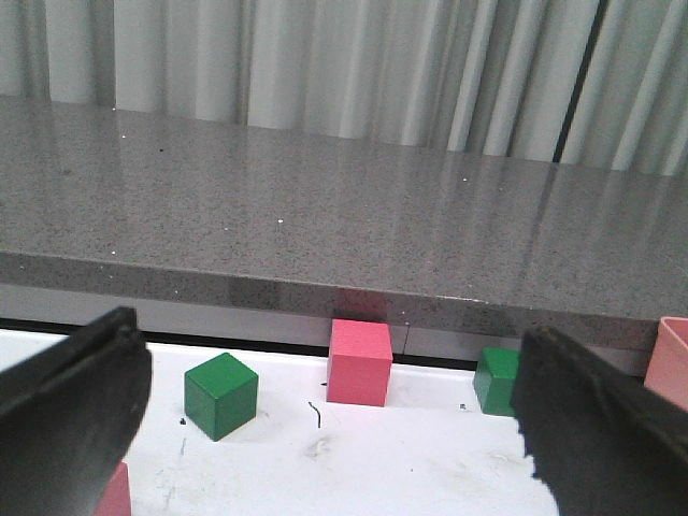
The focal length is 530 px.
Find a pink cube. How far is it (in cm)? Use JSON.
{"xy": [359, 364], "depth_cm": 50.9}
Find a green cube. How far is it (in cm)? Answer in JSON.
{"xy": [220, 387], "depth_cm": 46.1}
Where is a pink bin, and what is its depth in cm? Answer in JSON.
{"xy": [668, 370], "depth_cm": 54.0}
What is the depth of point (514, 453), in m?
0.498
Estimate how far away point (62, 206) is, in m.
0.647
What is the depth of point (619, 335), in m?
0.578
